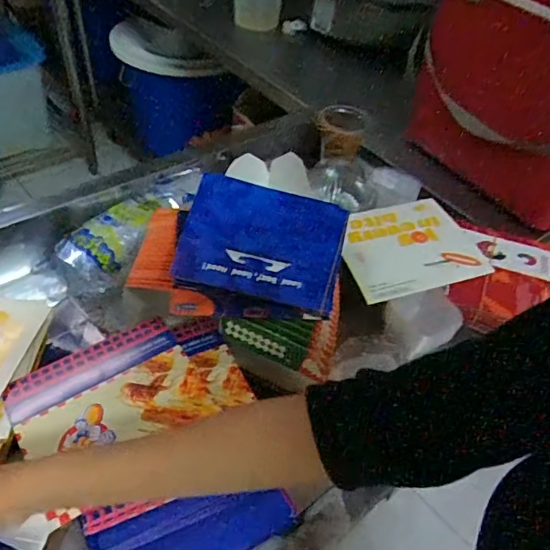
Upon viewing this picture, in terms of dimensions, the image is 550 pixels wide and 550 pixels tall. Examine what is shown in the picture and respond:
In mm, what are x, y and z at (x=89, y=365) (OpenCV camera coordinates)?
(-195, 95, 533)

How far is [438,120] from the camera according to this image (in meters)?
0.937

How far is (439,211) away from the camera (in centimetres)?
72.8

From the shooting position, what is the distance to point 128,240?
25.94 inches

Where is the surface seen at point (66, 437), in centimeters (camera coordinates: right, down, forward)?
(-19.3, 15.0, 46.9)

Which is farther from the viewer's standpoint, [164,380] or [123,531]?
[164,380]

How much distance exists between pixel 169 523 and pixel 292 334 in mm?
218

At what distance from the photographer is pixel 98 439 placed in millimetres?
472

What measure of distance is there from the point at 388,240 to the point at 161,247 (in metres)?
0.297

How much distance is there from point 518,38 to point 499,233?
0.976 feet

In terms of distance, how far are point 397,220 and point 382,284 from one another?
13.0 centimetres

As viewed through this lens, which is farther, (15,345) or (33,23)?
(33,23)

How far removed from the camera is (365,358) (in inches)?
22.38

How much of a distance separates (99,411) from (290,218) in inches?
11.76

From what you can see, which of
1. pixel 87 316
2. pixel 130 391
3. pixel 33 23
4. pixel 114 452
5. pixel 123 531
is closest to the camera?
pixel 114 452

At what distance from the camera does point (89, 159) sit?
2.101 m

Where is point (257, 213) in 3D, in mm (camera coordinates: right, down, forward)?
(-21, -74, 601)

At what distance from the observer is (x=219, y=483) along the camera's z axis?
0.360 m

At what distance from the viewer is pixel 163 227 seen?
619 mm

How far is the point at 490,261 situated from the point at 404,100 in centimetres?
32.5

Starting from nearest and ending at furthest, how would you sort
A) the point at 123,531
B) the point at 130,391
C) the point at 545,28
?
1. the point at 123,531
2. the point at 130,391
3. the point at 545,28

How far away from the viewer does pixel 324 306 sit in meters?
0.553
